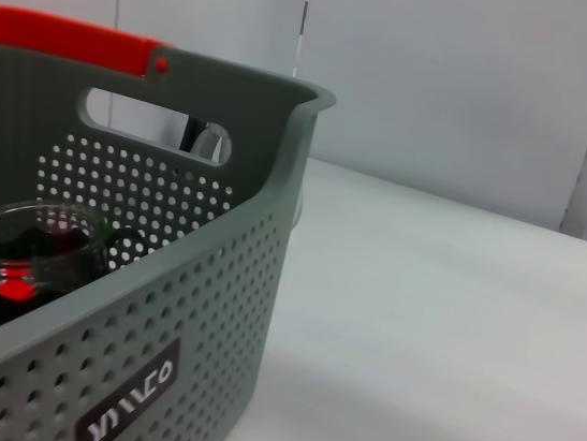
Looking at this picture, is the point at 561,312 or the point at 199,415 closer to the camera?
the point at 199,415

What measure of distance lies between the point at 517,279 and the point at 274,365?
32.1 centimetres

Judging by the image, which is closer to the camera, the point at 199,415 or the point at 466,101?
the point at 199,415

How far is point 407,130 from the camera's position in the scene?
88.2 centimetres

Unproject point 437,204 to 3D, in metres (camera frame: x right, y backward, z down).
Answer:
(0.182, -0.837, -0.020)

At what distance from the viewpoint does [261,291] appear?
333mm

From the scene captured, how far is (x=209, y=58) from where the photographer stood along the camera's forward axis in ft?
1.26

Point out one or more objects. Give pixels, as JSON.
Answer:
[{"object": "glass teacup", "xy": [34, 254]}]

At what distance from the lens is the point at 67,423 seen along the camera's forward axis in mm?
197

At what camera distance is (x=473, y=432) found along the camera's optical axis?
41.2 centimetres

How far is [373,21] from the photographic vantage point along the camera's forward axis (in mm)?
852

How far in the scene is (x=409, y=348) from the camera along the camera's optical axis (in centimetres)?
49.3

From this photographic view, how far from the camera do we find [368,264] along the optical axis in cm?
62.2

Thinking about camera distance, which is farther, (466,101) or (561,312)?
(466,101)

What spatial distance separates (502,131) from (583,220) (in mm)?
151

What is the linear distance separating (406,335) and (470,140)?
42.3 centimetres

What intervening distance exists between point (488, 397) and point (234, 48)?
0.47 m

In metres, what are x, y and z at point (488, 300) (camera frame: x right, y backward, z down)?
(0.175, -0.596, 0.072)
